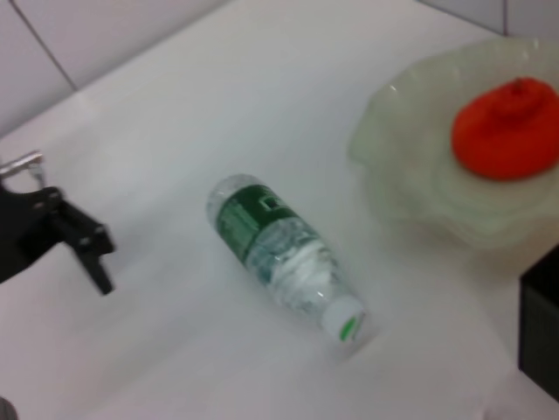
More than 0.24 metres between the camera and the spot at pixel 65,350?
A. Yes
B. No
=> A.
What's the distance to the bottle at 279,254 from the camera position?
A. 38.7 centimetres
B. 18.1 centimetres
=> A.
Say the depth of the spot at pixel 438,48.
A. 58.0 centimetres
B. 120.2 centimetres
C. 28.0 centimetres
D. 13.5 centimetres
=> A.
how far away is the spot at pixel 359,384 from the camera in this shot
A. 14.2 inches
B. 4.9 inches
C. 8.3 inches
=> A.
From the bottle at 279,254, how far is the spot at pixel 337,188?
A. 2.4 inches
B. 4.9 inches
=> B.
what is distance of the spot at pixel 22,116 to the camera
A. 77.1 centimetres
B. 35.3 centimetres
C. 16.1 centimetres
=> A.
